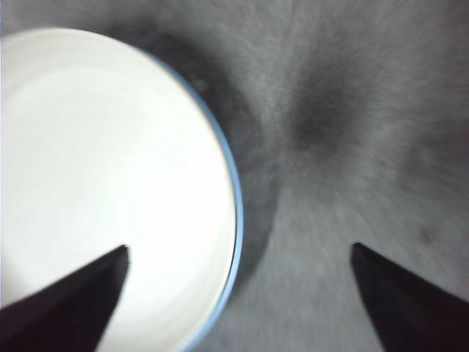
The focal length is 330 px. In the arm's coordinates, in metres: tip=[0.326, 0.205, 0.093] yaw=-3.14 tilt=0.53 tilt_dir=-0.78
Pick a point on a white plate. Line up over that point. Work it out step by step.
White plate: pixel (110, 168)
Where the gripper would land: (283, 229)
Offset right in the image ≈ -0.102 m
Offset up in the image ≈ 0.032 m
Image right, in the arm's axes = (cos(yaw), sin(yaw)) = (cos(-3.14), sin(-3.14)) = (-1.000, -0.002)
Image up, in the arm's axes = (-sin(yaw), cos(yaw)) = (0.002, -1.000)
Move = offset right * image right + offset up * image up = -0.102 * (-1.000, -0.002) + 0.032 * (0.002, -1.000) = (0.102, -0.032) m
Goal = tip + move = (0.326, 0.205) + (0.102, -0.032) = (0.428, 0.173) m
Length of the move = sqrt(0.102^2 + (-0.032)^2) = 0.107 m
Lined up before the move (within 0.02 m)? 0.107 >= 0.02, so no
